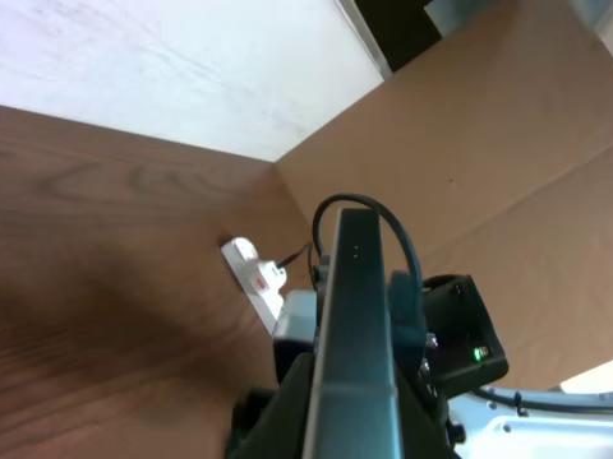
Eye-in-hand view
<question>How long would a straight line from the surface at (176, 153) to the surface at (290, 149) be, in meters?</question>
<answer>Around 0.410 m</answer>
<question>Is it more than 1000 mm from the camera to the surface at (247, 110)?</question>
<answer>Nope</answer>
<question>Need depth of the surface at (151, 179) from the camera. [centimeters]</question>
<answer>Around 63.7 cm</answer>
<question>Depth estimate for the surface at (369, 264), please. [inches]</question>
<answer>Around 3.7 in</answer>
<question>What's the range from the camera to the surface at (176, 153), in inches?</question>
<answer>Around 29.0 in</answer>
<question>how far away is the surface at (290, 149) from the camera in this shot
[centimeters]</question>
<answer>Around 109.6 cm</answer>
